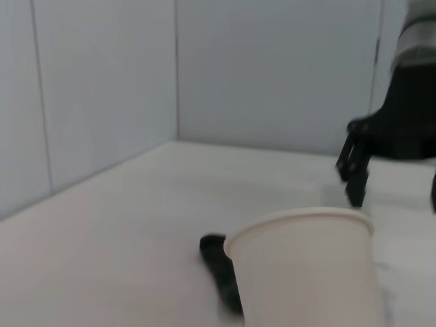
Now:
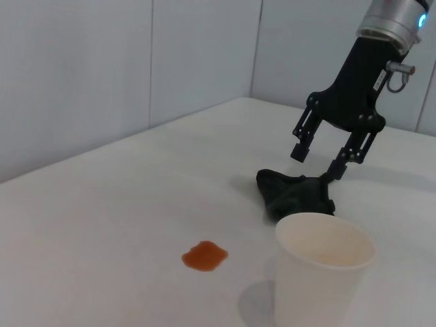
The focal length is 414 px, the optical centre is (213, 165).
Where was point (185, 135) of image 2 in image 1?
[101, 198]
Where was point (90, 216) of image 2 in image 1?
out of view
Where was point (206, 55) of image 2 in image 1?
[119, 97]
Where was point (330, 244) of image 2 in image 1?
out of view
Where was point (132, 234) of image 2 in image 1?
out of view
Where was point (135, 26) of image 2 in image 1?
[14, 67]
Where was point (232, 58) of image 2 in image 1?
[151, 98]
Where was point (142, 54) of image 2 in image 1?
[29, 102]
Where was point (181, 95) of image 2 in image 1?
[92, 148]
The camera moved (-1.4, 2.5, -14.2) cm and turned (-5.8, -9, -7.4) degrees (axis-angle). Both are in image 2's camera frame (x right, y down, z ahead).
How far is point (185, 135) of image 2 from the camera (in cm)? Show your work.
Match in image 1: (101, 198)
Lens distortion: small
Corrected for the turn = (101, 198) rotated by (5.8, 9, 7.4) degrees = (168, 146)
Disparity in x = 168 − 185 = -17 px
Pixels from centre = 168 − 213 = -45 px
Depth = (focal length × move right − pixels from centre × move ahead) ÷ disparity = (414 × (-1.4) − (-45) × (-14.2)) ÷ (-17) = (-579.6 − 639) ÷ (-17) = -1218.6 ÷ (-17) = 71.7 cm
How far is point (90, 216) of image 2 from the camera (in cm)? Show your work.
Match in image 1: out of view, so can't triangulate
Depth by eye ≈ 46.0 cm
